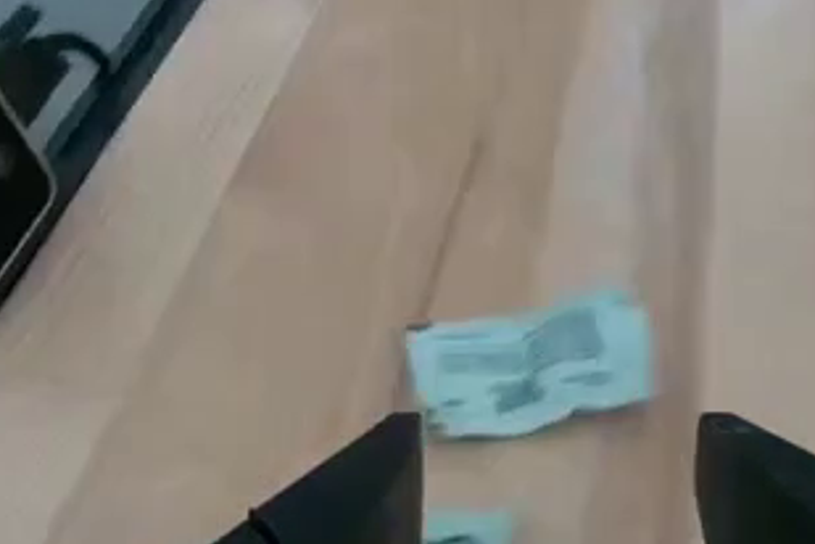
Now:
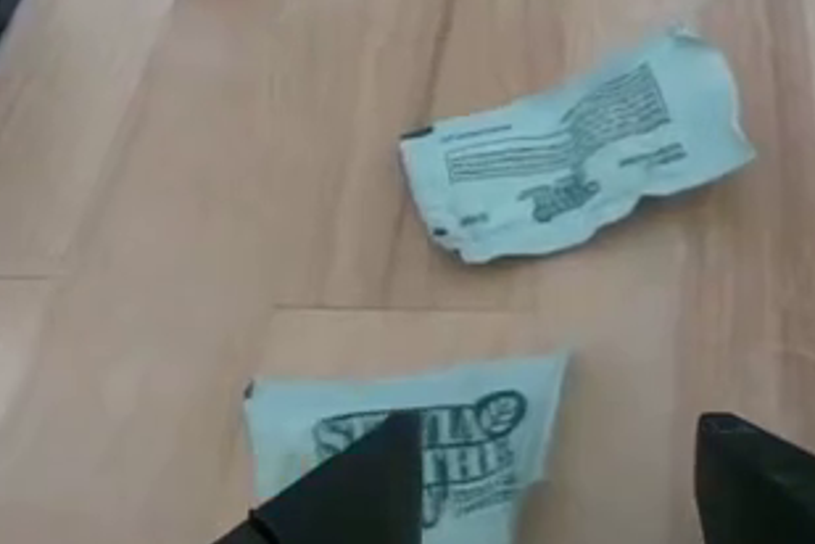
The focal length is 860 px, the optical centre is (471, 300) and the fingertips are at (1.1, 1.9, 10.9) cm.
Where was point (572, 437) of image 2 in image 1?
out of view
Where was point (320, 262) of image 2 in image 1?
[334, 415]
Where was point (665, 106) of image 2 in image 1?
[601, 343]
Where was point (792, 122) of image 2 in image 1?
[689, 370]
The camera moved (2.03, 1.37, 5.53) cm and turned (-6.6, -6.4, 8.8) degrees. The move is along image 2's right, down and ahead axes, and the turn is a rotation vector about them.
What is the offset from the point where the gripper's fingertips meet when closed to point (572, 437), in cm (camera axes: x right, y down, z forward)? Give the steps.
Match in image 1: out of view, so can't triangulate
Estimated depth: about 13.0 cm
Right of the camera = (x - centre x) * depth / focal length = (572 - 471) * 13.0 / 860 = 1.5 cm
Down from the camera = (y - centre y) * depth / focal length = (437 - 300) * 13.0 / 860 = 2.1 cm
From the fingertips = (right, down, depth) - fingertips = (1.5, 2.1, 13.0) - (1.1, 1.9, 10.9) = (0.4, 0.2, 2.1) cm
Would closing now pinch that exact spot? no
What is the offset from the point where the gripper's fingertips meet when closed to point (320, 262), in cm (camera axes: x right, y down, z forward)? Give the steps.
Match in image 1: (334, 415)
Lens distortion: small
With the camera's turn undone = (334, 415) rotated by (6.6, 6.4, -8.8) degrees = (443, 327)
Disparity in x = 443 - 320 = 123 px
Pixels from centre = 443 - 471 = -28 px
Depth = (focal length * move right - pixels from centre * move ahead) / disparity = (860 * 2.03 - (-28) * 5.53) / 123 = (1745.8 - (-154.84)) / 123 = 1900.64 / 123 = 15.5 cm
Right of the camera = (x - centre x) * depth / focal length = (320 - 471) * 15.5 / 860 = -2.7 cm
Down from the camera = (y - centre y) * depth / focal length = (262 - 300) * 15.5 / 860 = -0.7 cm
From the fingertips = (right, down, depth) - fingertips = (-2.7, -0.7, 15.5) - (1.1, 1.9, 10.9) = (-3.8, -2.6, 4.6) cm
Would closing now pinch that exact spot? no
